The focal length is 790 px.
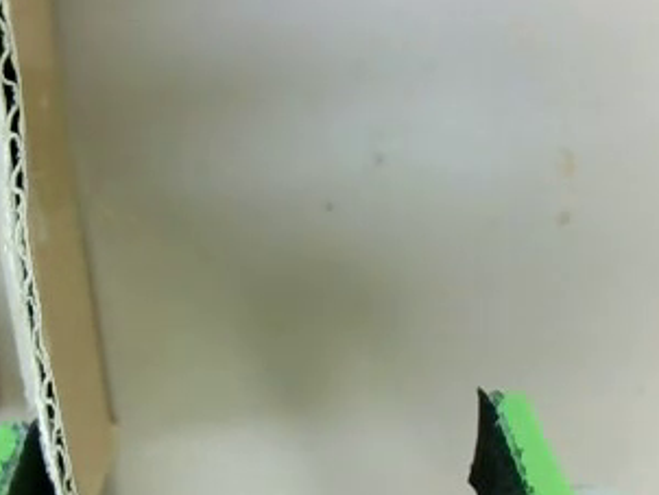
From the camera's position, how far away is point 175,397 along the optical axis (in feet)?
1.026

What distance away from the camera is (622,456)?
0.341 metres

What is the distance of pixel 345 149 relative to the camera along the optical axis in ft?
0.990

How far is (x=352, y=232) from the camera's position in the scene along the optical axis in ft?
1.011

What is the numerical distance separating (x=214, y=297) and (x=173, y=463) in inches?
2.90

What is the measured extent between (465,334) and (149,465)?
0.461ft

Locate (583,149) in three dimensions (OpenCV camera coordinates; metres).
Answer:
(0.103, -0.039, 0.312)

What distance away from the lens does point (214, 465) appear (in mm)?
320

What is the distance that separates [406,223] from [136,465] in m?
0.148

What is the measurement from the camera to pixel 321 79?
11.64 inches

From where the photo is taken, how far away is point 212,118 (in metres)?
0.294

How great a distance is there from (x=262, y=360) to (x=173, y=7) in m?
0.141

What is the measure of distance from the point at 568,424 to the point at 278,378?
0.129 m

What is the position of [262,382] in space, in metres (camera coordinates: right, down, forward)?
(-0.026, 0.054, 0.315)

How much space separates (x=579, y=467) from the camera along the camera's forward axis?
33.9cm

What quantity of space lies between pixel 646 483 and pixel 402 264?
163 mm

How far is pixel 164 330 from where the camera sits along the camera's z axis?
307 mm

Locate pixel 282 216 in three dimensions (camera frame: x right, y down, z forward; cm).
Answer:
(-1.8, -1.2, 30.4)
